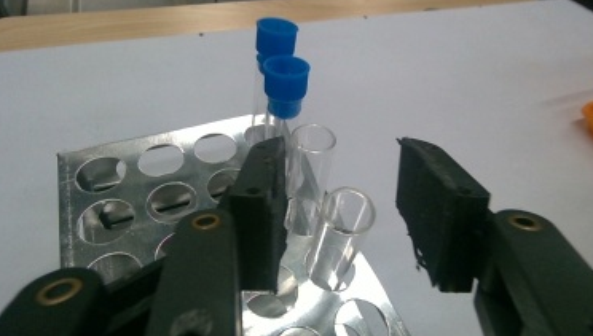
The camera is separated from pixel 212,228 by 7.1 cm.
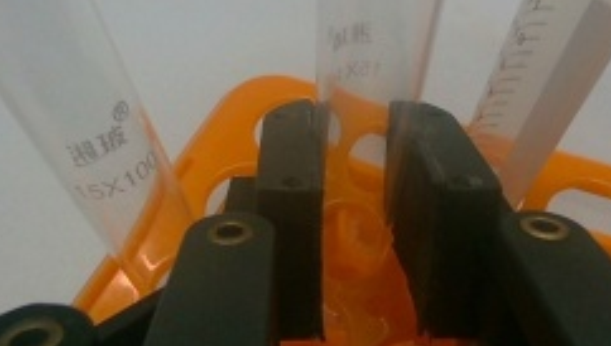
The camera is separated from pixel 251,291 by 6.2 cm.
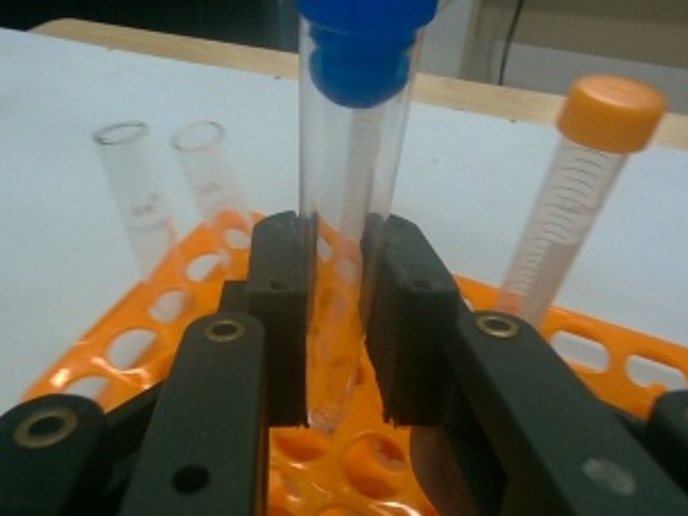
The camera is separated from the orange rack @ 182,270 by 17.9 cm.
